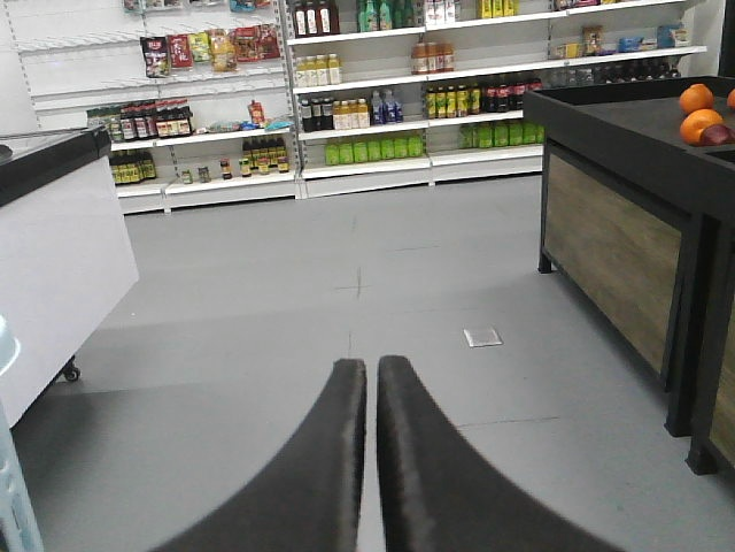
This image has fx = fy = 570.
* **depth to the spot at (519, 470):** 1.4 metres
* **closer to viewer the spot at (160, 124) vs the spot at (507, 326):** the spot at (507, 326)
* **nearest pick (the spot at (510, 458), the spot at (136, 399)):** the spot at (510, 458)
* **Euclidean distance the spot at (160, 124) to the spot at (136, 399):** 2.6 metres
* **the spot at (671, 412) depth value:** 1.4 metres
